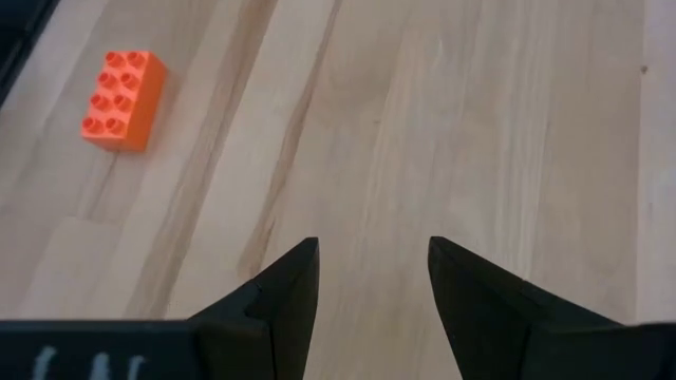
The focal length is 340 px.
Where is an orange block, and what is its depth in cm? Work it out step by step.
Location: (130, 80)
Endpoints: (109, 149), (140, 50)
Size in pixels = sqrt((140 - 109)**2 + (149 - 50)**2) = 104 px
Real size ~ 6.6 cm
Depth = focal length * real size / size in pixels = 340 * 6.6 / 104 = 21.6 cm
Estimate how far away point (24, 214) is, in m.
0.221
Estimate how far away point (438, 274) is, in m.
0.095
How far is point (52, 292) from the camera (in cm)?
20.3
